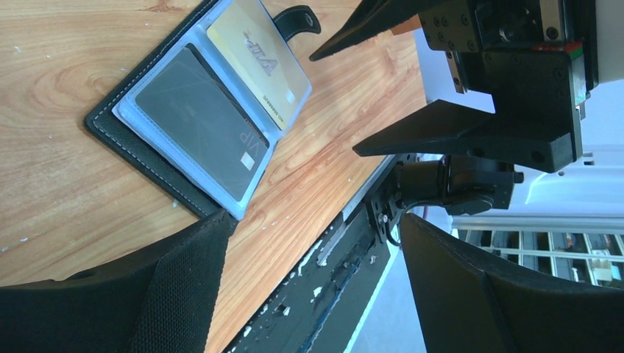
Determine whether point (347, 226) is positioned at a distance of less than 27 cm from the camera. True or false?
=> False
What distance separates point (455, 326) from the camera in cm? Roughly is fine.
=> Approx. 9 cm
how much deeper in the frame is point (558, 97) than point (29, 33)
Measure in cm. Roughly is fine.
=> Approx. 2 cm
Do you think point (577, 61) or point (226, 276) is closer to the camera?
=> Point (577, 61)
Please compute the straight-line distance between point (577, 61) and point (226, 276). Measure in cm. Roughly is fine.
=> Approx. 22 cm
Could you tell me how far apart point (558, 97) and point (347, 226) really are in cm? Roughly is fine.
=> Approx. 23 cm
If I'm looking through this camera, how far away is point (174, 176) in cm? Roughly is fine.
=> Approx. 17 cm
